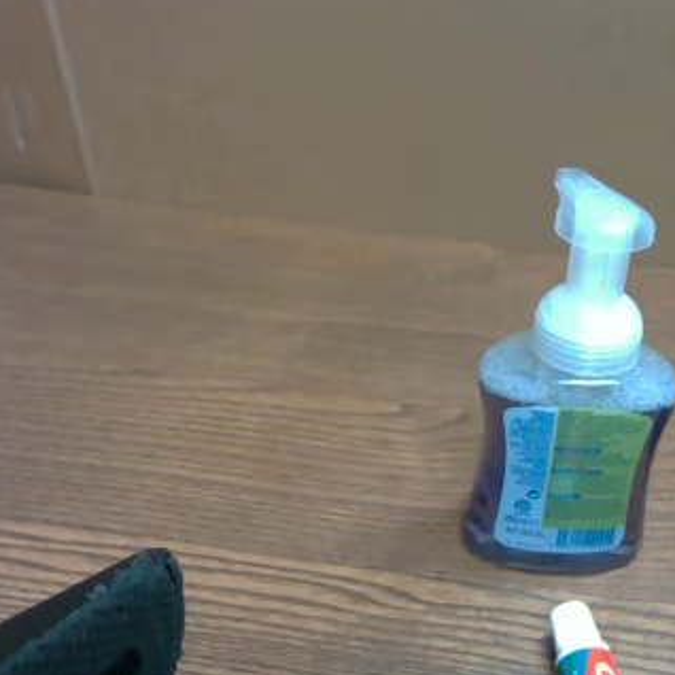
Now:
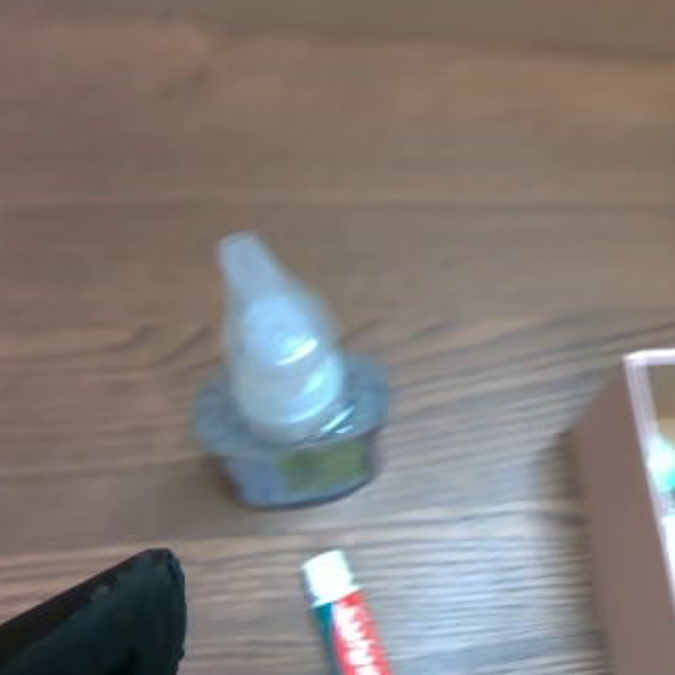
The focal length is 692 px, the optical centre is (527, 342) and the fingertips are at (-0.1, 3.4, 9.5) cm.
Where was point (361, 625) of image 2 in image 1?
out of view
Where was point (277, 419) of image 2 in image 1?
[573, 333]
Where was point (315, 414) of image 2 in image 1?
[612, 344]
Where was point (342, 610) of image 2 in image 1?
[589, 663]
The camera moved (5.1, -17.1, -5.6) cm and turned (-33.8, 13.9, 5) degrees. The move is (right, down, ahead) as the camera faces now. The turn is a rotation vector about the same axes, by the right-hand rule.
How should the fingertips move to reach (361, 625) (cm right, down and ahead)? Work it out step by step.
Match in image 1: out of view, so can't triangulate
Estimated depth ≈ 33.0 cm
Right of the camera = (x − centre x) × depth ÷ focal length = (361 − 527) × 33.0 ÷ 692 = -7.9 cm
Down from the camera = (y − centre y) × depth ÷ focal length = (625 − 342) × 33.0 ÷ 692 = 13.5 cm
Offset = (right, down, depth) − fingertips = (-7.9, 13.5, 33.0) − (-0.1, 3.4, 9.5) = (-7.8, 10.1, 23.5) cm
Between the fingers? no
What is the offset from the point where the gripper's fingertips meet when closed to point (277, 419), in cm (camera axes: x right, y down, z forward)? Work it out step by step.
Match in image 1: (573, 333)
Lens distortion: small
With the camera's turn undone = (573, 333) rotated by (33.8, -13.9, -5) degrees = (367, -137)
Shift in y = -137 − 419 = -556 px
Pixels from centre = -137 − 342 = -479 px
Depth = (focal length × move down − pixels from centre × move ahead) ÷ shift = (692 × (-17.1) − (-479) × (-5.6)) ÷ (-556) = (-11833.2 − 2682.4) ÷ (-556) = -14515.6 ÷ (-556) = 26.1 cm
Right of the camera = (x − centre x) × depth ÷ focal length = (277 − 527) × 26.1 ÷ 692 = -9.4 cm
Down from the camera = (y − centre y) × depth ÷ focal length = (419 − 342) × 26.1 ÷ 692 = 2.9 cm
Offset = (right, down, depth) − fingertips = (-9.4, 2.9, 26.1) − (-0.1, 3.4, 9.5) = (-9.3, -0.5, 16.6) cm
Between the fingers? no
